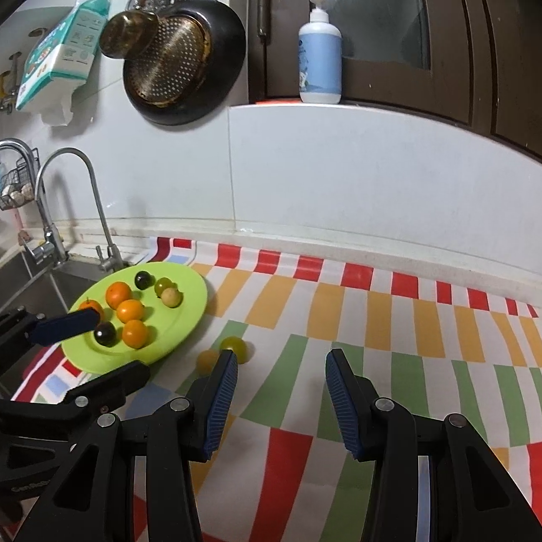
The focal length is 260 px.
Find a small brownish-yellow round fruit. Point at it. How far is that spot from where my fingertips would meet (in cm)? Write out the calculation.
Where the fingertips would meet: pixel (283, 357), depth ≈ 12.9 cm
Small brownish-yellow round fruit: pixel (230, 341), depth ≈ 24.9 cm
Ahead = object depth - fingertip depth = 24.9 - 12.9 = 12.0 cm
Right of the fingertips ≈ -5.2 cm
Down from the fingertips ≈ 1.8 cm
Total distance = √(ahead² + right² + down²) = √(12.0² + (-5.2)² + 1.8²) = 13.2 cm
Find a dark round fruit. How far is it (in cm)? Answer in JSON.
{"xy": [105, 335], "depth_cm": 24.4}
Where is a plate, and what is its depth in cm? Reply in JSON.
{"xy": [169, 326], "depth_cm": 28.4}
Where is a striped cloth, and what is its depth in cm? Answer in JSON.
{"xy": [438, 347], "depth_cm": 26.2}
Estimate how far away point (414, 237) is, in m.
0.342
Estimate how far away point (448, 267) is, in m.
0.334
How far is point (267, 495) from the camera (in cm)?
14.6
